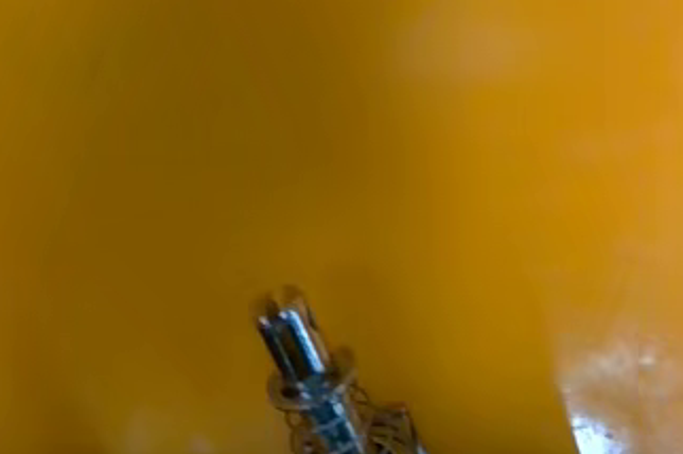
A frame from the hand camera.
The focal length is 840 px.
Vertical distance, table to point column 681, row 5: 0 millimeters.
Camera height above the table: 77 millimeters.
